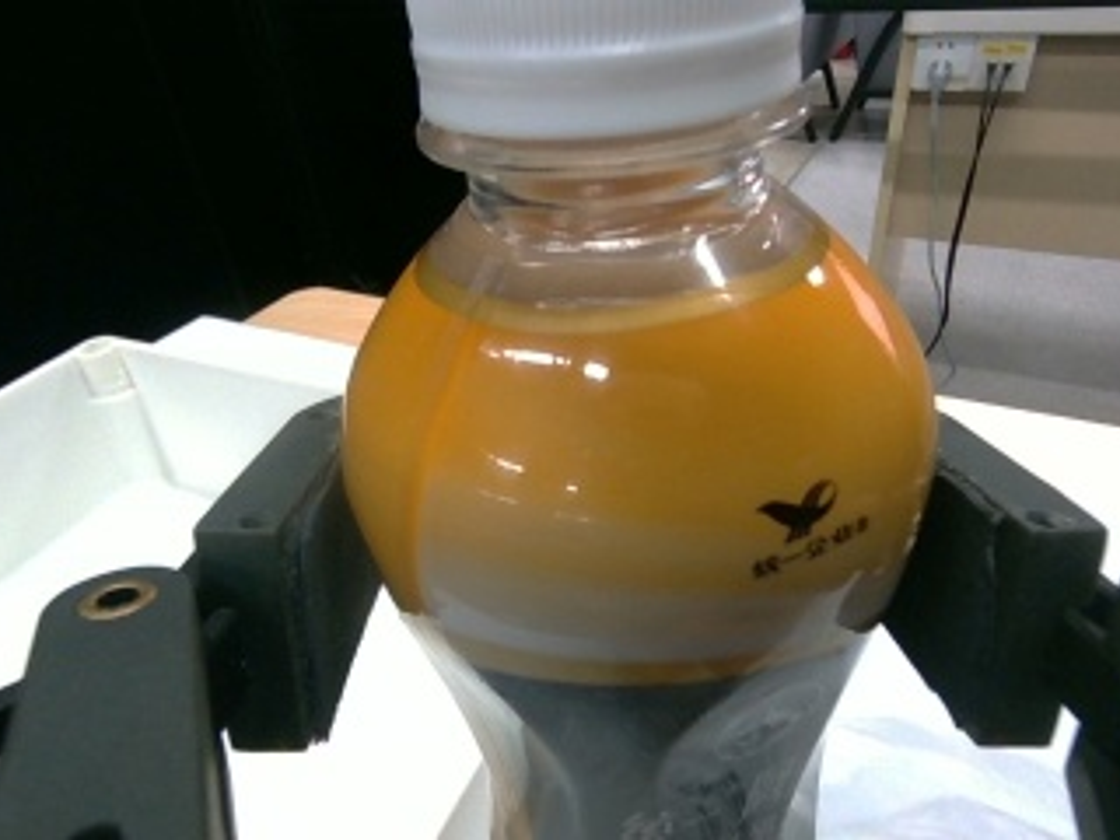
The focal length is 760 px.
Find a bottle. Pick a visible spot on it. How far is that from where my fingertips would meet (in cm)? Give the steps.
Where the fingertips would meet: at (632, 463), depth ≈ 11.2 cm
Bottle: at (638, 432), depth ≈ 6.0 cm
Ahead = object depth − fingertip depth = 6.0 − 11.2 = -5.2 cm
Right of the fingertips ≈ -0.4 cm
Down from the fingertips ≈ -0.5 cm
Straight-line distance = √(ahead² + right² + down²) = √((-5.2)² + (-0.4)² + (-0.5)²) = 5.2 cm
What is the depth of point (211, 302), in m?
1.352
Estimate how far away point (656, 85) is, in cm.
5.9
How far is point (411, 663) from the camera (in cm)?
29.7
